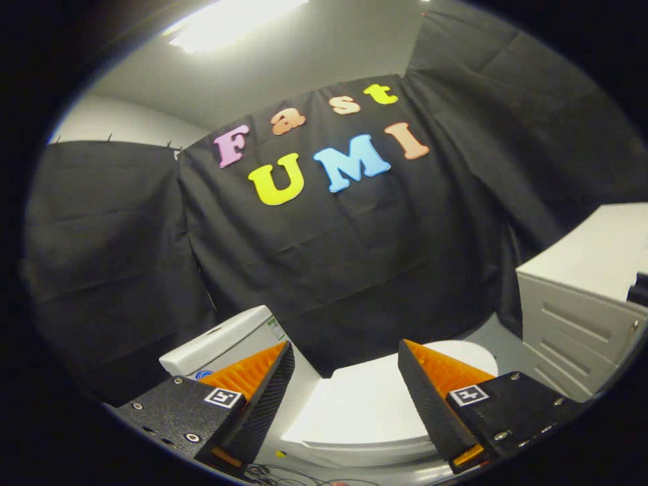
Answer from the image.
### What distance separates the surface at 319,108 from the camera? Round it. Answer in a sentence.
The z-distance from the camera to the surface at 319,108 is 1.30 metres.

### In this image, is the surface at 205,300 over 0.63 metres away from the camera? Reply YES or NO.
YES

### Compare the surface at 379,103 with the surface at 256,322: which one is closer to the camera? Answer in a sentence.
In the comparison between the surface at 379,103 and the surface at 256,322, the closer to the camera is the surface at 256,322.

